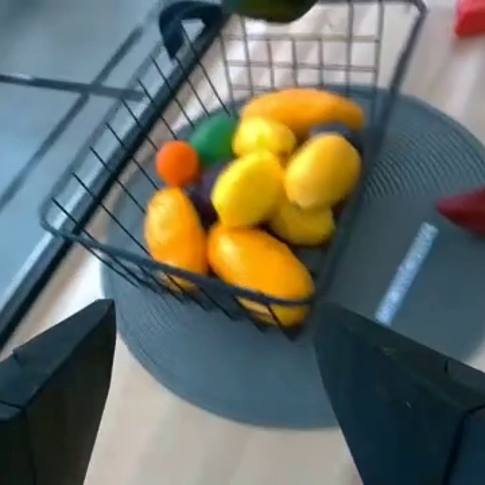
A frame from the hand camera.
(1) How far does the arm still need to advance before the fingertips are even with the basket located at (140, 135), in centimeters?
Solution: About 44.3cm.
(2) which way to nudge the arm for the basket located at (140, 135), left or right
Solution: Left.
